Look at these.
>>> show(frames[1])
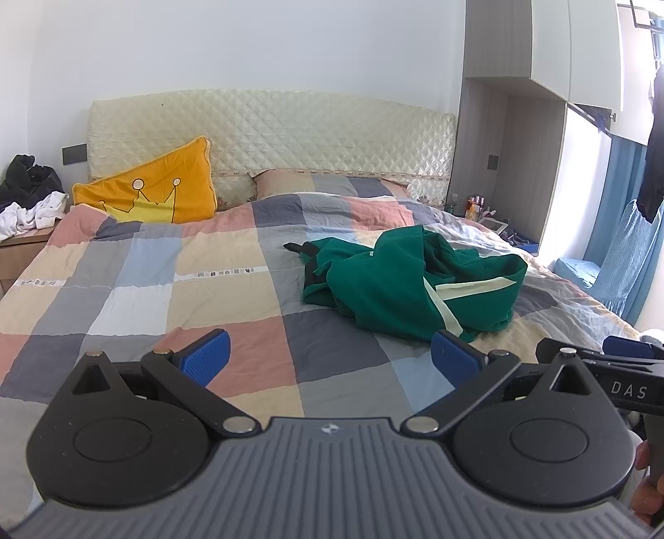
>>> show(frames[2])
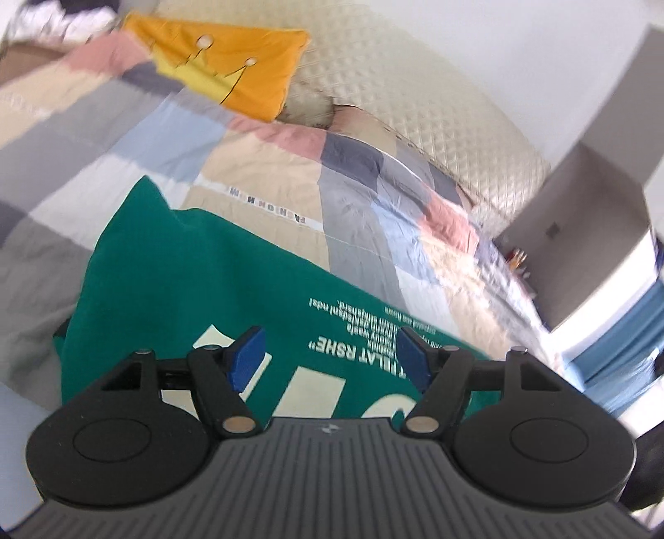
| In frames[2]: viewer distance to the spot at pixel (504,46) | 91.6 centimeters |
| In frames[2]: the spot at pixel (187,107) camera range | 58.7 centimeters |
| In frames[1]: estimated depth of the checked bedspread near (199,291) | 67.1 centimeters |
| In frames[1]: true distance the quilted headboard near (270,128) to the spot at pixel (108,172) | 76.3 centimeters |
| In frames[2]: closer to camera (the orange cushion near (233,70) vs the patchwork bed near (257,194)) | the patchwork bed |
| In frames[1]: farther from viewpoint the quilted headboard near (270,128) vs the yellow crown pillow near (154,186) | the quilted headboard |
